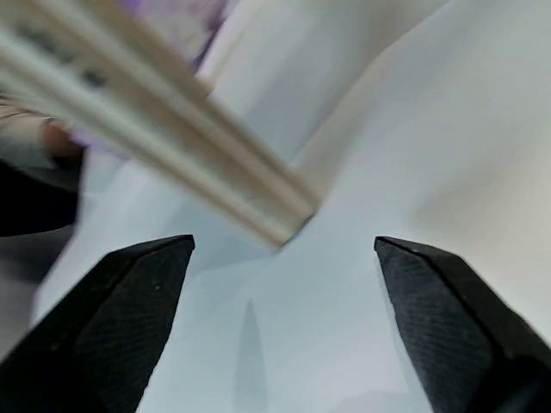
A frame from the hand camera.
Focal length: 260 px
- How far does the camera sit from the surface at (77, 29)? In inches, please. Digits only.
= 2.6
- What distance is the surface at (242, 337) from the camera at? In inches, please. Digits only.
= 4.9
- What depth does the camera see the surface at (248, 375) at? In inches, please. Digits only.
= 4.5
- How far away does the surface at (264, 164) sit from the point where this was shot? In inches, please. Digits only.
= 4.3
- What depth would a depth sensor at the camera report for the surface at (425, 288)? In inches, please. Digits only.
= 2.6
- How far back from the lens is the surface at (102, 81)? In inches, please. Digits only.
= 2.9
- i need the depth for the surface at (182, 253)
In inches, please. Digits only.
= 3.6
